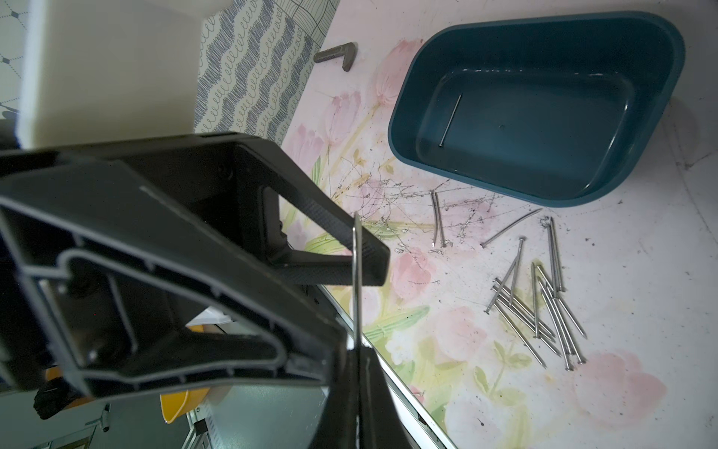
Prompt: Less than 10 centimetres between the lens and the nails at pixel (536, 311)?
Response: Nope

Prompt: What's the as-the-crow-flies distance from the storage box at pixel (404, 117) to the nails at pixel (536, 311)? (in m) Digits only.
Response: 0.274

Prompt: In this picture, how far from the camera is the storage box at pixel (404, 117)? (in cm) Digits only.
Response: 35.7

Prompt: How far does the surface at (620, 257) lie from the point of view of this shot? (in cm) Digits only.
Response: 24.2

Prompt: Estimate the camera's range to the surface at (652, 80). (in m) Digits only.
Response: 0.219

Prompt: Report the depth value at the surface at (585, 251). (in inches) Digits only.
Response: 10.2

